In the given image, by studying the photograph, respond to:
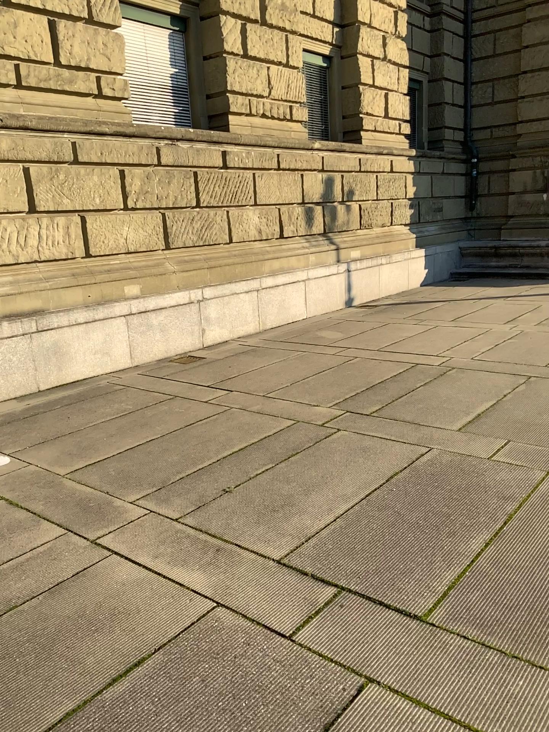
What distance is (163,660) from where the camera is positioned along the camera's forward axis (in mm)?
2260

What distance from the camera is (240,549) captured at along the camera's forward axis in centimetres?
301

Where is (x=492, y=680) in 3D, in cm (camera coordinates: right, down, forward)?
(71, 105, 196)

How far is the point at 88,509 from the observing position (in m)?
3.53

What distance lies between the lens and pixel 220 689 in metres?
2.11

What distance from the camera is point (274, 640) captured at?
2328 millimetres

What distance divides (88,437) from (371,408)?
227 centimetres

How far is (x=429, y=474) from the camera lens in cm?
372

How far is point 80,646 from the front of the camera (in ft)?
7.79

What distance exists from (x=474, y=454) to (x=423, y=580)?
149 cm

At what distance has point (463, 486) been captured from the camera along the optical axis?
11.6 feet

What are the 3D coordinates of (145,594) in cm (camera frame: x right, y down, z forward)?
(-56, 104, 266)

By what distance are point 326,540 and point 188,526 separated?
29.6 inches

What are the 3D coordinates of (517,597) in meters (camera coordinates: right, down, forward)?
(1.00, 0.98, 2.47)

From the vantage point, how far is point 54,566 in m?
2.95

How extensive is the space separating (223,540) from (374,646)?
1157 mm

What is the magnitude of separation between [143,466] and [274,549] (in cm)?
144
